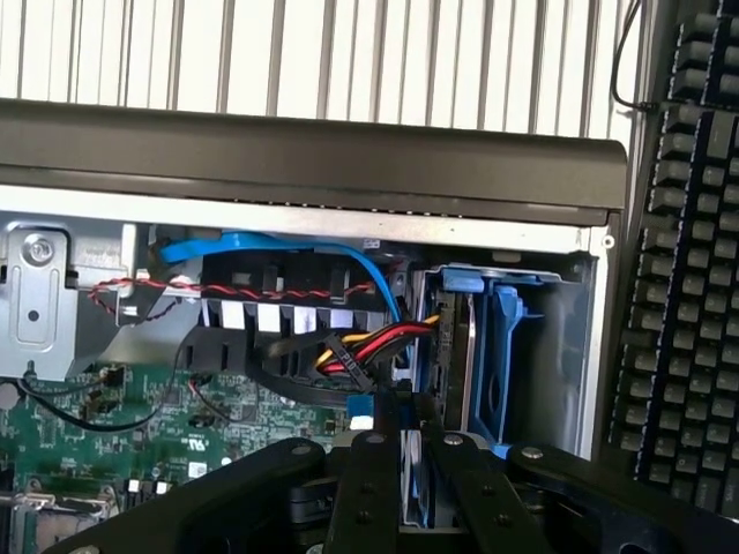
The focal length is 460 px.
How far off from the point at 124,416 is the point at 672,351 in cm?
40.6

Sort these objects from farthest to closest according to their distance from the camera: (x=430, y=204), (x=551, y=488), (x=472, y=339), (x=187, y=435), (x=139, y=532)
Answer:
(x=187, y=435)
(x=472, y=339)
(x=430, y=204)
(x=551, y=488)
(x=139, y=532)

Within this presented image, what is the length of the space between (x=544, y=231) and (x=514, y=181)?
2.3cm

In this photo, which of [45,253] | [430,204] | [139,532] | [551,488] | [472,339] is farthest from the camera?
[45,253]

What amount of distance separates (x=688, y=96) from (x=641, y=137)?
39 mm

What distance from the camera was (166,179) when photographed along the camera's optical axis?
0.18m

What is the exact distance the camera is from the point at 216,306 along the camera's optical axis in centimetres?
25.8

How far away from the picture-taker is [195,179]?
0.597ft

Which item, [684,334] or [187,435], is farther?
[187,435]

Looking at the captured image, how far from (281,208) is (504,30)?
0.911 ft

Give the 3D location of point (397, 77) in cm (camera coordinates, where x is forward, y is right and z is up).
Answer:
(35.4, 2.2, 16.0)

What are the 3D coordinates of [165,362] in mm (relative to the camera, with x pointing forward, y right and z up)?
(348, -157, -62)

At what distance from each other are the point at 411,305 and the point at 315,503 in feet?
0.46

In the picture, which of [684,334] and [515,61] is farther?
[515,61]

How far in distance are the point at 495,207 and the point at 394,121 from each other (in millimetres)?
202

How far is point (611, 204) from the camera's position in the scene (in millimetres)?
177

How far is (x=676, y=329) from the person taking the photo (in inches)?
12.44

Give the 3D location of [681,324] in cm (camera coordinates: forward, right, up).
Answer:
(31.8, 22.1, -3.0)

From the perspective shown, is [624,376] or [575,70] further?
[575,70]

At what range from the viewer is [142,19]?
14.00 inches

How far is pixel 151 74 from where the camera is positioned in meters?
0.36

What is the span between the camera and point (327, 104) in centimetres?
35.6

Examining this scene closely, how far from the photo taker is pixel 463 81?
13.92 inches
